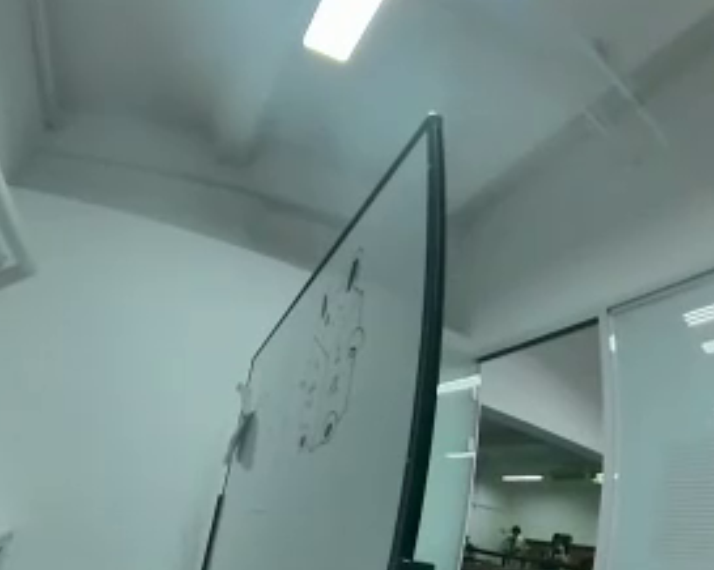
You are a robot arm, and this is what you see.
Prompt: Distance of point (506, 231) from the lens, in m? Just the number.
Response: 3.06

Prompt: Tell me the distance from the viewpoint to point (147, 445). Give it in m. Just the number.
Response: 1.54

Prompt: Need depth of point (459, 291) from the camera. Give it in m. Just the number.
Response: 3.14

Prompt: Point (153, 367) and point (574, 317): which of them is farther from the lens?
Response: point (574, 317)

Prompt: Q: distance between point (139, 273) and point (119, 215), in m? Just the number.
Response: 0.39

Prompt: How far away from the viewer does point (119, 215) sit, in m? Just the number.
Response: 2.02

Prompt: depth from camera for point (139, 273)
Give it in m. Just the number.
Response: 1.92

